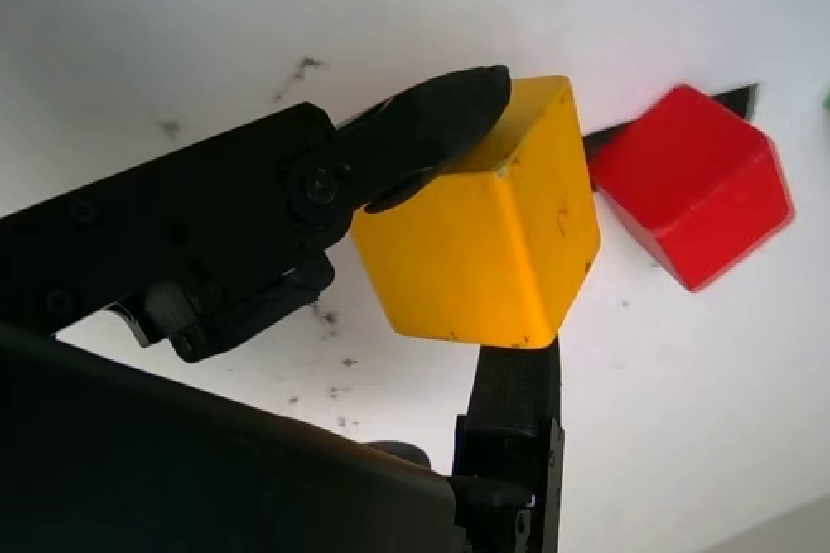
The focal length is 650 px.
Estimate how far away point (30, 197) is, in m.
0.18
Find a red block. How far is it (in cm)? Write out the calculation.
Position in the image: (691, 179)
Opposite edges: (642, 117), (752, 247)
Size in the image = √((752 - 642)² + (247 - 117)²) = 170 px
Real size ≈ 6.3 cm
Distance from the camera = focal length · real size / size in the image = 650 · 6.3 / 170 = 24.1 cm
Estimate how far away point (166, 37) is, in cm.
16.7
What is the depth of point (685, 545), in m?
0.68
